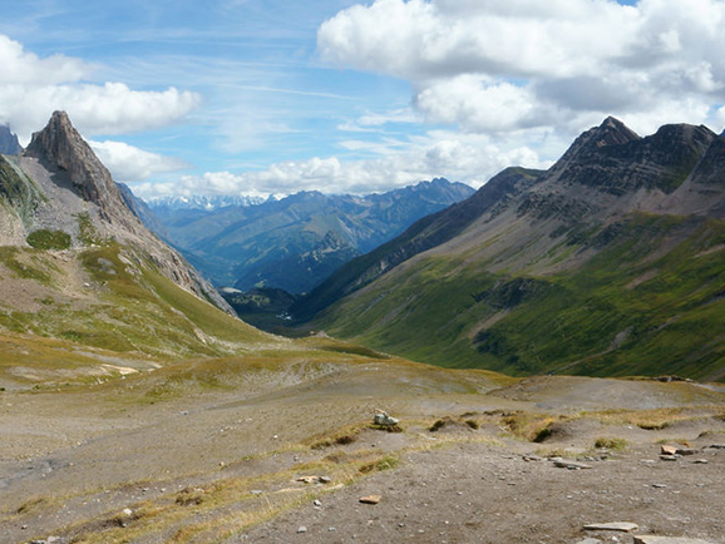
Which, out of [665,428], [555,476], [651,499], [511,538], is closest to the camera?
[511,538]

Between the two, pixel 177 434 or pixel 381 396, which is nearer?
pixel 177 434

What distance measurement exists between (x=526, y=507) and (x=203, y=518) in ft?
43.7

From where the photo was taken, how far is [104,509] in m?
29.3

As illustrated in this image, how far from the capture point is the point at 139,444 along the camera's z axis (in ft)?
150

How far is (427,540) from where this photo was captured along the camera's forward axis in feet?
57.2

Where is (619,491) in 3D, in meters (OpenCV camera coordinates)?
(10.06, 8.68, 21.50)

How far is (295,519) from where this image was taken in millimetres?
20188

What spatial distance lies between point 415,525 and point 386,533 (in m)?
1.17

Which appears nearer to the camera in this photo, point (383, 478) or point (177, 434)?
point (383, 478)

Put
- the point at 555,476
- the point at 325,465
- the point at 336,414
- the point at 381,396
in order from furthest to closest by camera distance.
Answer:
1. the point at 381,396
2. the point at 336,414
3. the point at 325,465
4. the point at 555,476

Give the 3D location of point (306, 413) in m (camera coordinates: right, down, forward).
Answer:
(-5.74, 14.53, 55.52)

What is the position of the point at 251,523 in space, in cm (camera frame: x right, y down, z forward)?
(-416, 944, 2015)

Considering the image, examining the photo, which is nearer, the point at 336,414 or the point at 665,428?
the point at 665,428

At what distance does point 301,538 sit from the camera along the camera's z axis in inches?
726

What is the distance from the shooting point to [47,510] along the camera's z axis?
95.7 ft

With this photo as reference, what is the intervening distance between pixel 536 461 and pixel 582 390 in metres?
48.9

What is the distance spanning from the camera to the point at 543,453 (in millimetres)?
32673

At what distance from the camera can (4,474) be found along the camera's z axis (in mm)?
38235

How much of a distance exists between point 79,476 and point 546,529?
32.7 metres

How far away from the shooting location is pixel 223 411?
60241 millimetres

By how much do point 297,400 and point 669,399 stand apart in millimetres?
48928

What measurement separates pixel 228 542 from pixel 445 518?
770 cm
